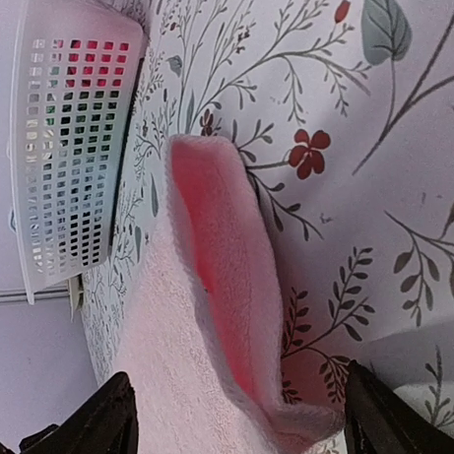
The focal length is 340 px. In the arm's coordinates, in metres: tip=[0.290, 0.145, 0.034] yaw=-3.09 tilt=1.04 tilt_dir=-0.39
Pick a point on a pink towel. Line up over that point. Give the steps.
Pink towel: at (174, 319)
Going straight down, the gripper lands at: (314, 358)
Error right in the image ≈ -0.110 m
Error up in the image ≈ -0.016 m (measured in the arm's xy plane; from this camera angle, the point appears above the landing spot)
Image right, in the arm's axes = (cos(yaw), sin(yaw)) = (cos(-3.09), sin(-3.09)) = (-0.999, -0.052)
Image up, in the arm's axes = (-sin(yaw), cos(yaw)) = (0.052, -0.999)
Move = error right * image right + error up * image up = -0.110 * (-0.999, -0.052) + (-0.016) * (0.052, -0.999) = (0.109, 0.022) m
Goal = tip + move = (0.290, 0.145) + (0.109, 0.022) = (0.399, 0.167) m
Distance to move = sqrt(0.109^2 + 0.022^2) = 0.111 m
Lined up to begin with (within 0.02 m)? 0.111 >= 0.02, so no
